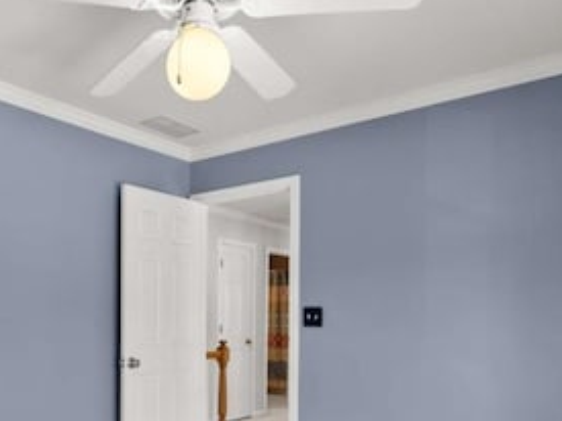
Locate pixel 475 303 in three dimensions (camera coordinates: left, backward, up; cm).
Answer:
(-96, -316, -51)

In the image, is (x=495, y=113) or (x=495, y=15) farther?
(x=495, y=113)

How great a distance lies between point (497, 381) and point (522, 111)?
135 cm

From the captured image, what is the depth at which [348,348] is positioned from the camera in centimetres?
347

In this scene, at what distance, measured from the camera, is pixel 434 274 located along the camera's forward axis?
130 inches

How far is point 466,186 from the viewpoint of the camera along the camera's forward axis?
3.28 meters

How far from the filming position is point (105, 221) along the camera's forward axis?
3493 mm

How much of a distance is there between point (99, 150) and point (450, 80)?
6.68 ft

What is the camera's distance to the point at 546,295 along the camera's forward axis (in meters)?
3.00

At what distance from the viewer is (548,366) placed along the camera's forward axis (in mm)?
2932

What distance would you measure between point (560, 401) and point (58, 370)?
258 cm

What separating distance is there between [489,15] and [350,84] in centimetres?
80

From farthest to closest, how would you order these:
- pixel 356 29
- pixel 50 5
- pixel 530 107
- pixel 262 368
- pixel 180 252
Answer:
pixel 262 368, pixel 180 252, pixel 530 107, pixel 356 29, pixel 50 5

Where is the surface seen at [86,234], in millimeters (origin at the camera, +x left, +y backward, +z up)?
(1212, -3354, -144)

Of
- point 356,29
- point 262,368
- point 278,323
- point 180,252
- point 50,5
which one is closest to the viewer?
point 50,5

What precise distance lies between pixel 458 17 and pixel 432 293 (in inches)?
54.4

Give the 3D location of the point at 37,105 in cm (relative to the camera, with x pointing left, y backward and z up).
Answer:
(141, -314, 61)

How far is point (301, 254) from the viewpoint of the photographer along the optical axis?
371 cm

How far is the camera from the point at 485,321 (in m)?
3.12

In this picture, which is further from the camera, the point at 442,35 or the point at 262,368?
the point at 262,368

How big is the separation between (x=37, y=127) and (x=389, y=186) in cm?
206

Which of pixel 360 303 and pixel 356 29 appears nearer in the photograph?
pixel 356 29

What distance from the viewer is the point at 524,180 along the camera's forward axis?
3145 mm
